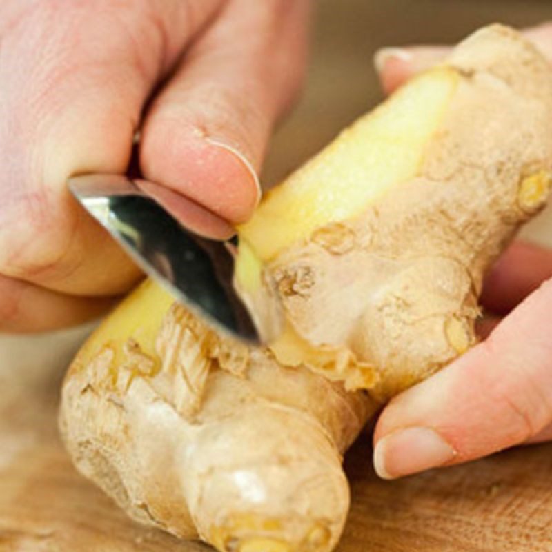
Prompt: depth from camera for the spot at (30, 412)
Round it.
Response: Approximately 37 cm.

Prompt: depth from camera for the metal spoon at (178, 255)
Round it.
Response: Approximately 28 cm.

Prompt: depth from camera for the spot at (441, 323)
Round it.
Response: Approximately 30 cm.

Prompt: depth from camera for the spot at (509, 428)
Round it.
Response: Approximately 30 cm.

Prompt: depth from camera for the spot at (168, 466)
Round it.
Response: Approximately 29 cm.

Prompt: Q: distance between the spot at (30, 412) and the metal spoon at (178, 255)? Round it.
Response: Approximately 10 cm.

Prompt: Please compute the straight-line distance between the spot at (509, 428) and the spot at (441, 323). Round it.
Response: Approximately 2 cm.

